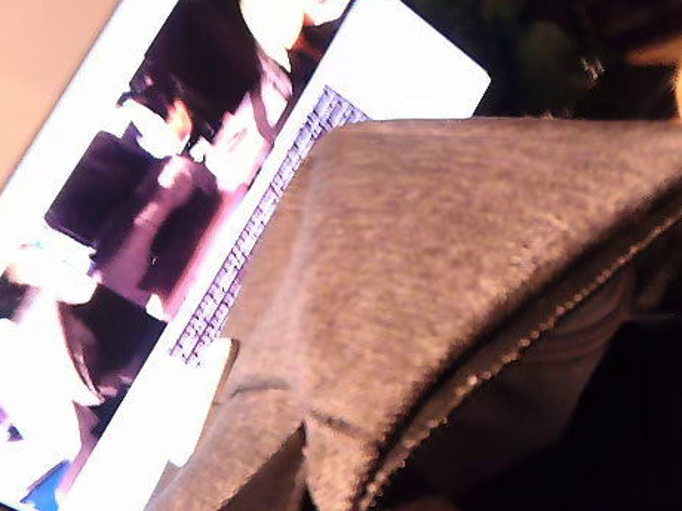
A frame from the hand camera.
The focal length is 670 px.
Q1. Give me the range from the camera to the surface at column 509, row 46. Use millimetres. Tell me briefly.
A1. 709 mm.

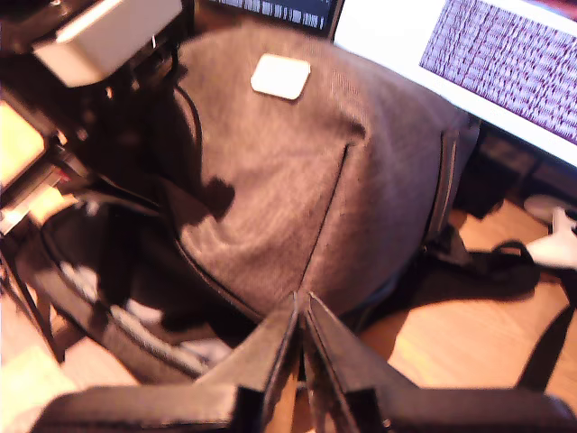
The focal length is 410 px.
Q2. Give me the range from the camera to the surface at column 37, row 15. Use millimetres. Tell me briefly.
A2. 165 mm.

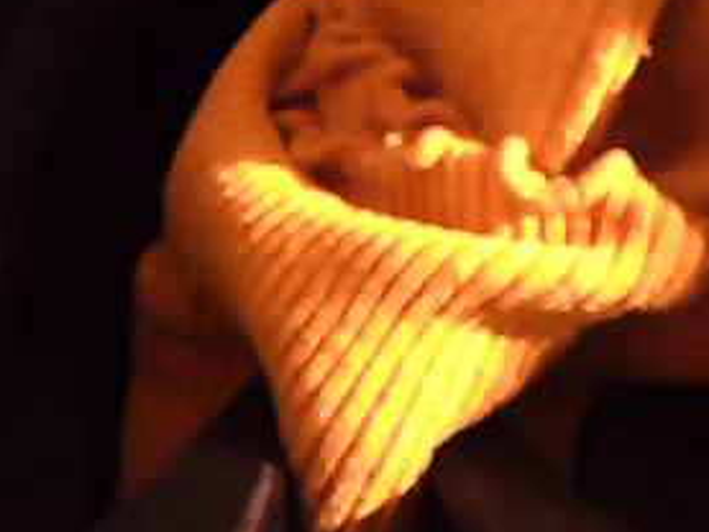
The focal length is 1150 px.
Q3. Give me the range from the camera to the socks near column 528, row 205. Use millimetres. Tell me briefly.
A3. 104 mm.

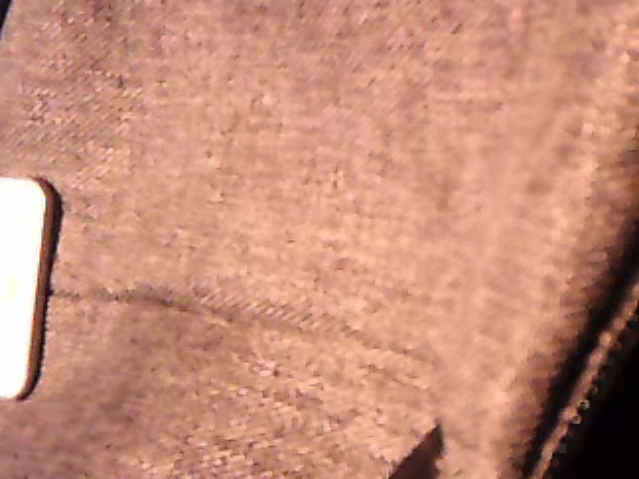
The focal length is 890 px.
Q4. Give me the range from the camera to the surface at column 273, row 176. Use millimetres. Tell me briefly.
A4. 144 mm.

